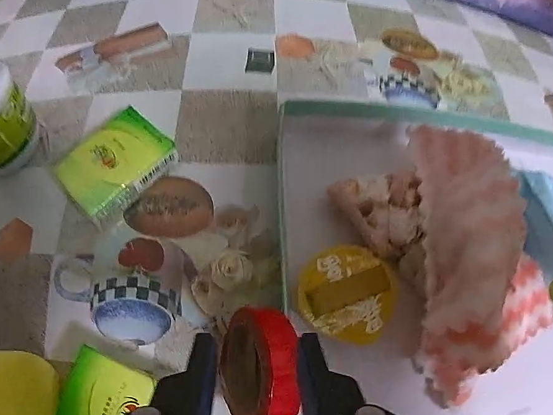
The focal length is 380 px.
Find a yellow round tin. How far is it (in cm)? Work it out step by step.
Location: (345, 293)
Edges: (300, 271), (392, 314)
Size in pixels = √((392 − 300)² + (314 − 271)²) = 102 px
Actual size ≈ 5.2 cm
Distance = focal length × actual size / size in pixels = 380 × 5.2 / 102 = 19.4 cm
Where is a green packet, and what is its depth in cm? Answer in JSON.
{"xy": [115, 159], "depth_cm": 20.1}
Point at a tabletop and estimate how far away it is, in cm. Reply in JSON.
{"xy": [230, 26], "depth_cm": 27.2}
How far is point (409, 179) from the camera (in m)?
0.197
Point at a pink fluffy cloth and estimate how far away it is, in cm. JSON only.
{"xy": [466, 243], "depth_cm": 14.7}
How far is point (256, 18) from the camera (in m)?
0.276
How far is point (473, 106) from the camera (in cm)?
25.5
